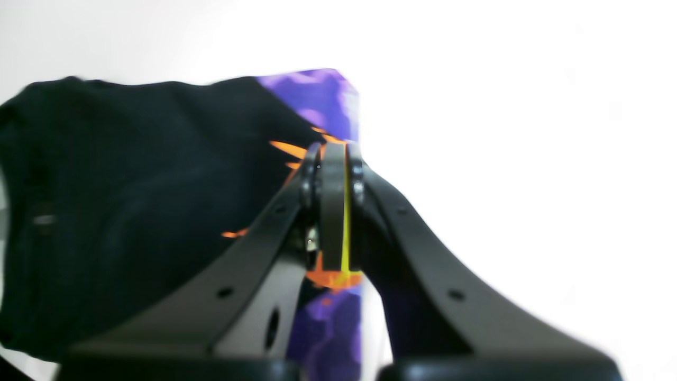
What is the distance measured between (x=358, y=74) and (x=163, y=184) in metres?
0.156

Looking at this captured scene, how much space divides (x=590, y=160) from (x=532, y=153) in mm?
37

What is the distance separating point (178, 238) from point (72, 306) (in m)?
0.083

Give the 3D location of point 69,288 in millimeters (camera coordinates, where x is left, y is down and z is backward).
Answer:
(178, 64, -189)

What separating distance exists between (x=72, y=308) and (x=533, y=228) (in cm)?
30.8

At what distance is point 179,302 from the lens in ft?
0.182

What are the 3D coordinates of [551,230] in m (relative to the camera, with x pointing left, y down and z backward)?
(-0.139, 0.026, -0.189)

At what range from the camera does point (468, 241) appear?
0.194 m

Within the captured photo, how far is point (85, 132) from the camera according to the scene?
0.202 metres

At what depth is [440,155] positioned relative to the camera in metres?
0.201

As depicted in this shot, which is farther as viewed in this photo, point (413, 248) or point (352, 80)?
point (352, 80)

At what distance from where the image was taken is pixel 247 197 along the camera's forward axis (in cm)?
18.9

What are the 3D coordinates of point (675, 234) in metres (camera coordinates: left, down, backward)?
(-0.216, 0.028, -0.182)

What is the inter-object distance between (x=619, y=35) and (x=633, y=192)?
10.9 centimetres

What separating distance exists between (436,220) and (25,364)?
31.8 centimetres

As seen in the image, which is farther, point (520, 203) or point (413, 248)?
point (520, 203)

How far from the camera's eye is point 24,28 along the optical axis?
250 mm

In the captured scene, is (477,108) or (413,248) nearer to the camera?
(413,248)

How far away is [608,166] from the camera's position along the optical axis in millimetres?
190

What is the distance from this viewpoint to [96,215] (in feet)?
0.641

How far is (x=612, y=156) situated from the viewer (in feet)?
0.624
